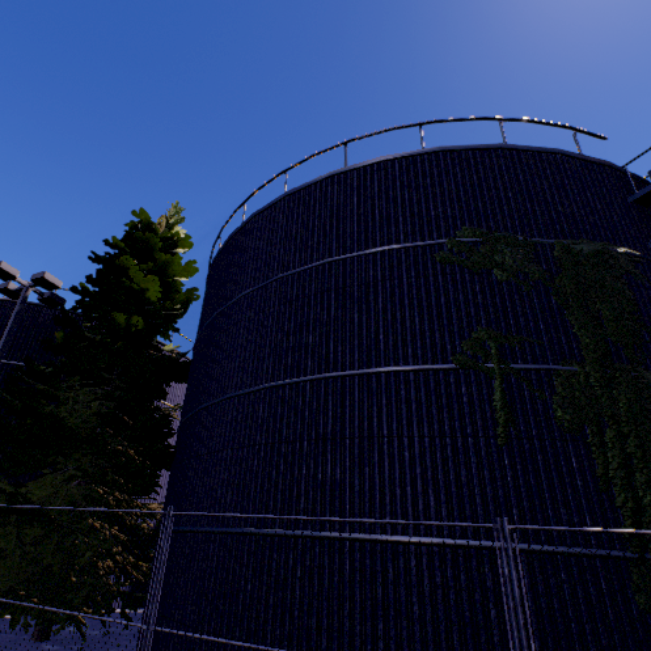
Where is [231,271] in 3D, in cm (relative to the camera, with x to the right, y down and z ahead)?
(-306, -171, 1326)

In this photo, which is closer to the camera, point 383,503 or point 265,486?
point 383,503

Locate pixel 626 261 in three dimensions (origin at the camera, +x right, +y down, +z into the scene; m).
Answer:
(6.63, -1.41, 9.99)

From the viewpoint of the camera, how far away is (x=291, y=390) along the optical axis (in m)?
9.32

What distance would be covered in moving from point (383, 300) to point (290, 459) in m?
3.97

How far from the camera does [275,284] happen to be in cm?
1117

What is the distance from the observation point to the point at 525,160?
36.6 ft

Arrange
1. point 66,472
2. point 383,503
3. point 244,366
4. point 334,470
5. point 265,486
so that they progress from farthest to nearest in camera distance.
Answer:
point 66,472 > point 244,366 > point 265,486 > point 334,470 > point 383,503

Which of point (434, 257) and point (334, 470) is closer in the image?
point (334, 470)

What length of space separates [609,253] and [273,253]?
314 inches

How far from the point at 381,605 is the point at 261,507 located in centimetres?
285

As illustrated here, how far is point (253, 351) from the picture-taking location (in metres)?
10.6

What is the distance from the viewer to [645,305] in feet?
31.2

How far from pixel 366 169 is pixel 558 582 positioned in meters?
9.86

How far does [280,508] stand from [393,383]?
334cm

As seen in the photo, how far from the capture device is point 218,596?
8.10 metres

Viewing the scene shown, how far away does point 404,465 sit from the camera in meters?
7.69

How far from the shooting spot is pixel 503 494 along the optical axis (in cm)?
724

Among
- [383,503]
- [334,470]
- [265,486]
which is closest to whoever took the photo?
[383,503]

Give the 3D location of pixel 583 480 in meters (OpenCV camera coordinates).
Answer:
(4.25, 2.58, 7.34)

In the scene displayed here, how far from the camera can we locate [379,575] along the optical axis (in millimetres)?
6973

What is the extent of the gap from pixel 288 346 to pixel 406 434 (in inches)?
137

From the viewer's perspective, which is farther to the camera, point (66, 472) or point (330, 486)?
point (66, 472)
